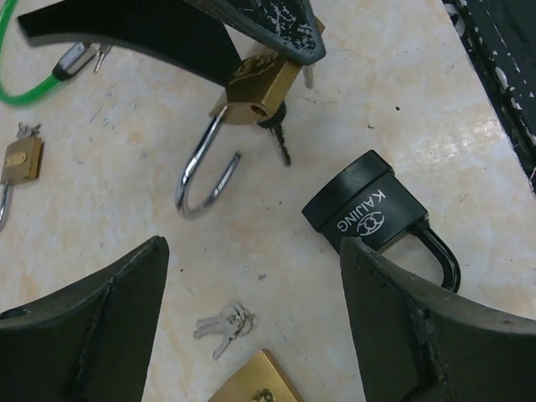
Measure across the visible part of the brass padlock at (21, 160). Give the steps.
Actual span ~ 5.6 cm
Edge pixels: (18, 183), (25, 138)
Apparent span = sqrt((25 - 18)**2 + (183 - 138)**2) = 46 px
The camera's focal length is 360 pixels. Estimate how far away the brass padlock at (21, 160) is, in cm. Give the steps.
Depth = focal length * actual span / apparent span = 360 * 5.6 / 46 = 43.8 cm
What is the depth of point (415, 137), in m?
0.221
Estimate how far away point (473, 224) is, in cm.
19.6
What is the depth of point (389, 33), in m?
0.244
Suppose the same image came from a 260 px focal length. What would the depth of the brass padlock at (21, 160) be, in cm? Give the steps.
Depth = focal length * actual span / apparent span = 260 * 5.6 / 46 = 31.7 cm
